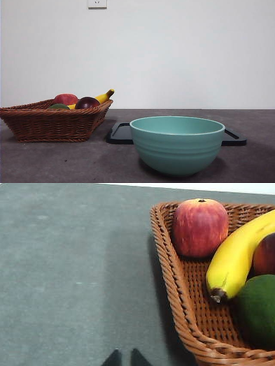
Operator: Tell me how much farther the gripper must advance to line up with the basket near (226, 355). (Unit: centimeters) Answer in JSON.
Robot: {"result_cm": 7.0}
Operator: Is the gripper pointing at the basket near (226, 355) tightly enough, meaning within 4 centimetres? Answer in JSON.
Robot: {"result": false}
